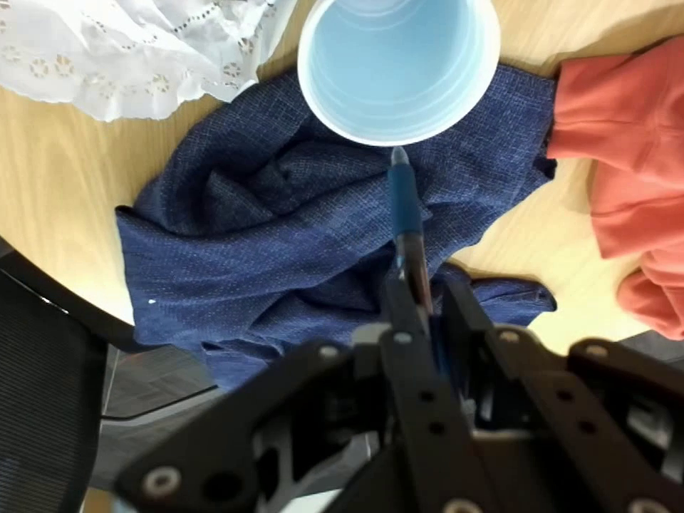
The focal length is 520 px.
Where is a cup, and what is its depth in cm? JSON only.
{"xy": [399, 55], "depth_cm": 31.7}
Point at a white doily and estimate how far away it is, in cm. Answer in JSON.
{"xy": [123, 58], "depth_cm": 35.4}
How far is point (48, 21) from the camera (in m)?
0.337
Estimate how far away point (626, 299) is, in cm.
62.6
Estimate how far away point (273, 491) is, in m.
0.098
